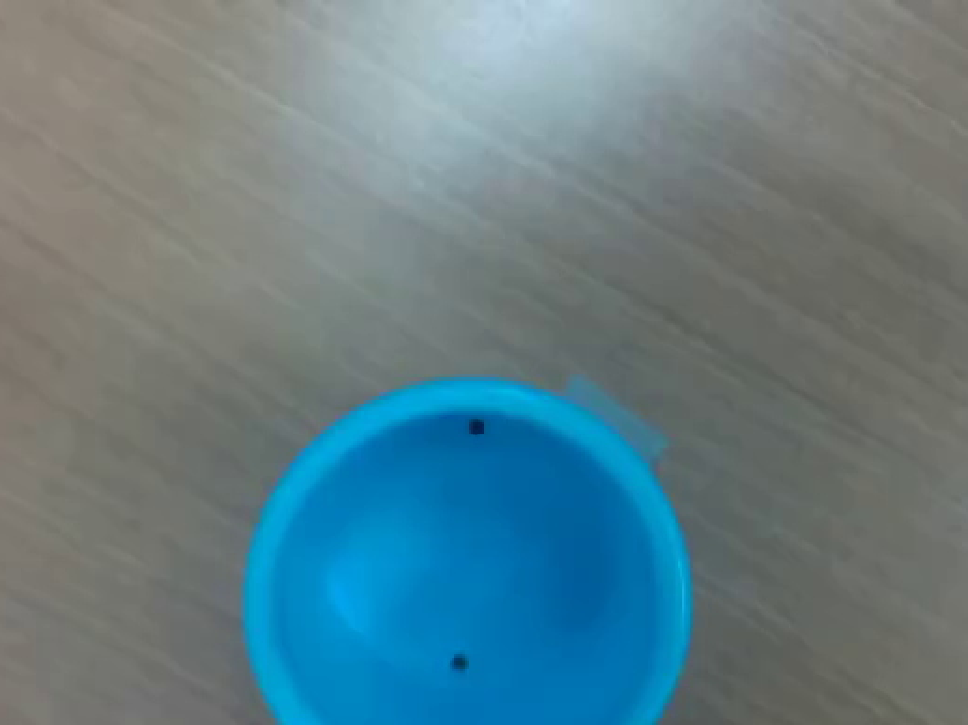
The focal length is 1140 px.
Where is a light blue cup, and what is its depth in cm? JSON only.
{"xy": [468, 597], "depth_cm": 32.2}
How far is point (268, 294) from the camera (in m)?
0.320
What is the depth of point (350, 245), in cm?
31.8
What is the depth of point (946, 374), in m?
0.318
